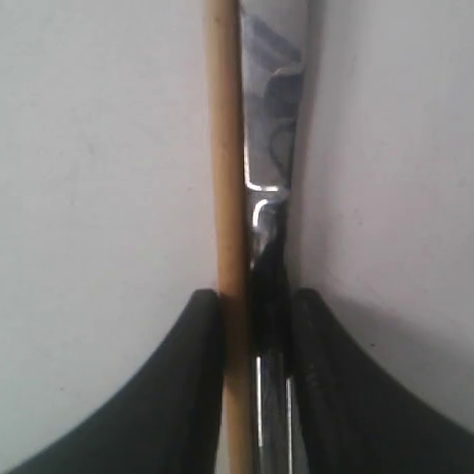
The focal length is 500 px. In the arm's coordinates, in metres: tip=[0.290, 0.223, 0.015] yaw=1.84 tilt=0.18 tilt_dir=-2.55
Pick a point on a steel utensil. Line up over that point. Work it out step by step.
Steel utensil: at (277, 103)
Spot straight below the gripper: (247, 351)
Gap right in the picture ≈ 0.005 m
Gap up in the picture ≈ 0.059 m
Picture right, in the arm's axes = (cos(yaw), sin(yaw)) = (cos(1.84), sin(1.84)) = (-0.266, 0.964)
Picture up, in the arm's axes = (-sin(yaw), cos(yaw)) = (-0.964, -0.266)
Move = gap right · picture right + gap up · picture up = 0.005 · (-0.266, 0.964) + 0.059 · (-0.964, -0.266) = (-0.058, -0.011) m
New position = tip + move = (0.290, 0.223) + (-0.058, -0.011) = (0.232, 0.212) m
Length of the move = √((-0.058)² + (-0.011)²) = 0.059 m
Lined up before the move (within 0.02 m)? 0.059 ≥ 0.02, so no
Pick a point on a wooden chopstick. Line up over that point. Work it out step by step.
Wooden chopstick: at (227, 152)
Spot straight below the gripper: (247, 351)
Gap right in the picture ≈ -0.005 m
Gap up in the picture ≈ 0.049 m
Picture right, in the arm's axes = (cos(yaw), sin(yaw)) = (cos(1.84), sin(1.84)) = (-0.266, 0.964)
Picture up, in the arm's axes = (-sin(yaw), cos(yaw)) = (-0.964, -0.266)
Move = gap right · picture right + gap up · picture up = -0.005 · (-0.266, 0.964) + 0.049 · (-0.964, -0.266) = (-0.046, -0.018) m
New position = tip + move = (0.290, 0.223) + (-0.046, -0.018) = (0.244, 0.205) m
Length of the move = √((-0.046)² + (-0.018)²) = 0.049 m
Lined up before the move (within 0.02 m)? 0.049 ≥ 0.02, so no
